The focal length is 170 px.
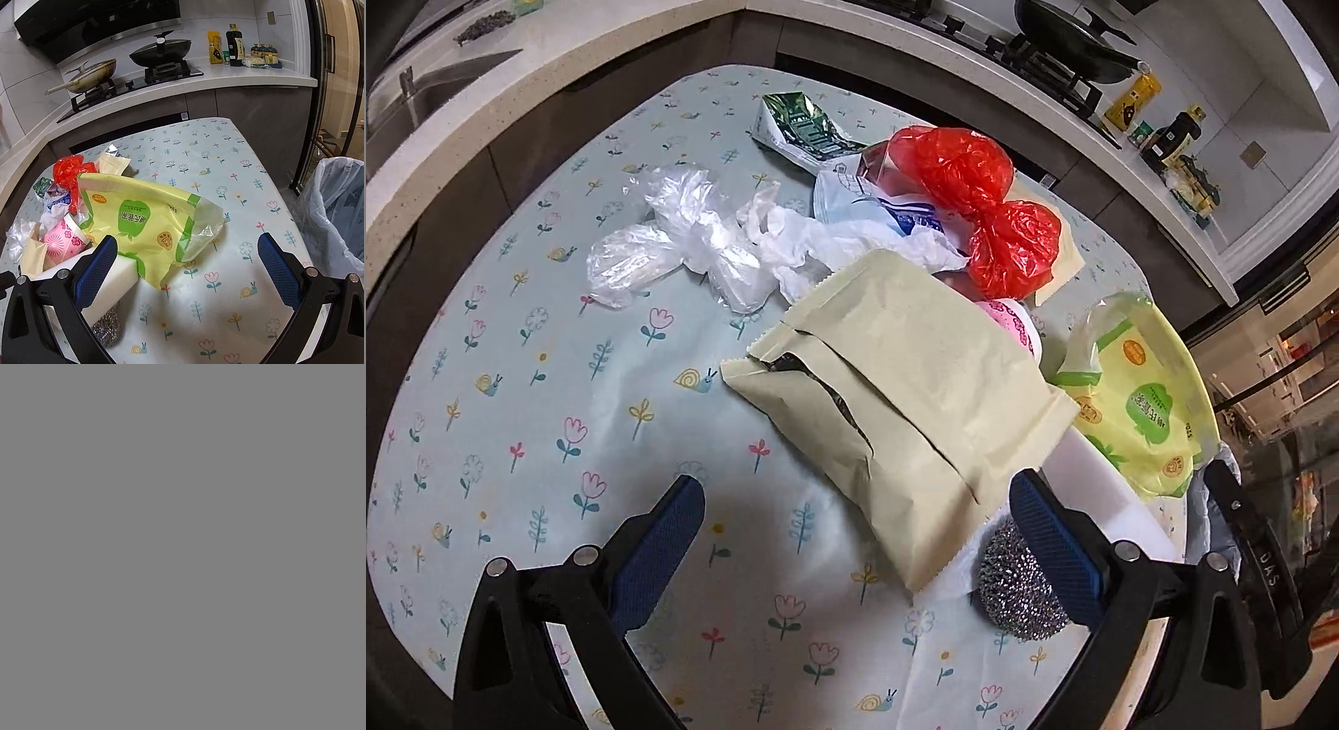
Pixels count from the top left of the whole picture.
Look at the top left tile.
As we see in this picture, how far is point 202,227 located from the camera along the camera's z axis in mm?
150

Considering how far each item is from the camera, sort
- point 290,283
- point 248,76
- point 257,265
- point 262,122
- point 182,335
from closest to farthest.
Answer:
point 290,283 < point 182,335 < point 257,265 < point 248,76 < point 262,122

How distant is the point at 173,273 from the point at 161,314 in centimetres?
5.2

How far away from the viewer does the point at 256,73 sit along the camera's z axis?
586mm

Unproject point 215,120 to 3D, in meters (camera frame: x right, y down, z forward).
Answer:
(0.088, -0.163, 0.430)

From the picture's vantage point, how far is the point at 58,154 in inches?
28.03

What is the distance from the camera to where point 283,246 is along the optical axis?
169mm

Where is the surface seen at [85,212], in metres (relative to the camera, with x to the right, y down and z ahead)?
(-0.126, 0.038, 0.200)

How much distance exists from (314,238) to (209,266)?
0.166 m

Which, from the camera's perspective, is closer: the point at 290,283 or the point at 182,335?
the point at 290,283

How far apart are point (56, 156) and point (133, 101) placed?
0.499 m

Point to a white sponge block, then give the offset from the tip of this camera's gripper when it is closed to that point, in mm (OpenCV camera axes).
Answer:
(109,283), offset (-74, 51, 2)

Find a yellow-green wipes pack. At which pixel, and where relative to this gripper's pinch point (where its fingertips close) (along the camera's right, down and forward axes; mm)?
[142, 221], offset (-46, -1, 44)

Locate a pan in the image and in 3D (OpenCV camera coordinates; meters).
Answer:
(95, 76), at (-0.432, -0.526, 0.664)

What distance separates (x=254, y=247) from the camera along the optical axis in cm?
17.9

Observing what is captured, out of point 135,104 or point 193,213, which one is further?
point 135,104

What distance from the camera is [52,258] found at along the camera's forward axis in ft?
0.576

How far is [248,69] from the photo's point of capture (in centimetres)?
68.7

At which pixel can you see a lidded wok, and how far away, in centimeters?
(159,50), 59.6 centimeters

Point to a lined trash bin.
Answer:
[355, 224]

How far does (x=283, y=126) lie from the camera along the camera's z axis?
72.4 centimetres

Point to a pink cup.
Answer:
(61, 243)

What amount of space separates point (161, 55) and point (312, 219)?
82.4 centimetres
